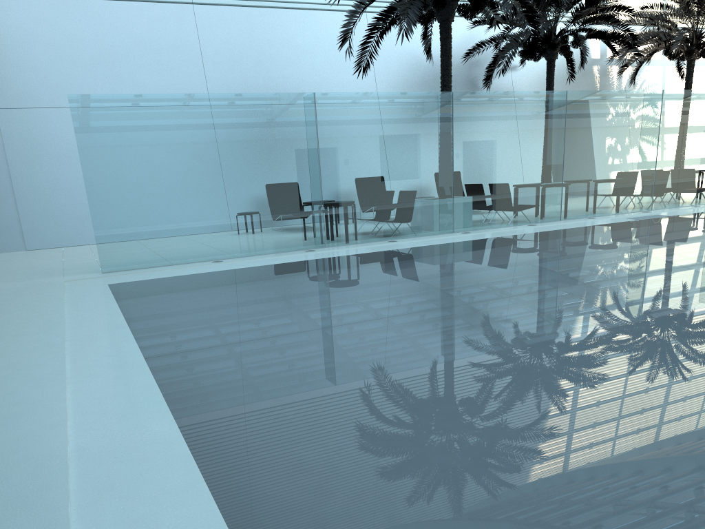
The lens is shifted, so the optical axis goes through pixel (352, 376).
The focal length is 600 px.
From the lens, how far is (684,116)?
14.1 meters

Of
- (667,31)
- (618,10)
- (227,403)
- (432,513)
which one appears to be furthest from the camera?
(667,31)

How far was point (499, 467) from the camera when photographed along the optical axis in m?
2.80

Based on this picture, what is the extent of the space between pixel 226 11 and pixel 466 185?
893 cm

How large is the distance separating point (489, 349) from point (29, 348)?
3.98 metres

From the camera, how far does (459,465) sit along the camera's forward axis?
2.84 m

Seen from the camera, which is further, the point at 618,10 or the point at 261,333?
the point at 618,10

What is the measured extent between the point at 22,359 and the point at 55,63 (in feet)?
41.8

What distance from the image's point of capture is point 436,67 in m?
18.5

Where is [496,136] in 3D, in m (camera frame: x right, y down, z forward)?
(2.91, -4.84, 12.12)

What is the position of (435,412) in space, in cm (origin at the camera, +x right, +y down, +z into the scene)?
(48, 21, 348)

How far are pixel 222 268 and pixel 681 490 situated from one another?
27.2 ft

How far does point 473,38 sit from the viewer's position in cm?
1894

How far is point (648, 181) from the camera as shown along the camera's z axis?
46.5 ft

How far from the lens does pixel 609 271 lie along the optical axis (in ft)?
24.4

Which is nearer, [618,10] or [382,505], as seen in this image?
[382,505]

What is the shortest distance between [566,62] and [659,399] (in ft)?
60.9

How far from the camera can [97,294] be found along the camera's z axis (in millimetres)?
8026

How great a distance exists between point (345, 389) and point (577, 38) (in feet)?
52.3

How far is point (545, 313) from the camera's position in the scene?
18.3 feet

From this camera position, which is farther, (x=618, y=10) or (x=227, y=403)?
(x=618, y=10)

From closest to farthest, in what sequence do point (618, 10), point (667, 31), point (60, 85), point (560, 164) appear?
point (560, 164) → point (60, 85) → point (618, 10) → point (667, 31)

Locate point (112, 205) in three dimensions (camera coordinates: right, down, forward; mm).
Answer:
(-3807, -2707, 9525)
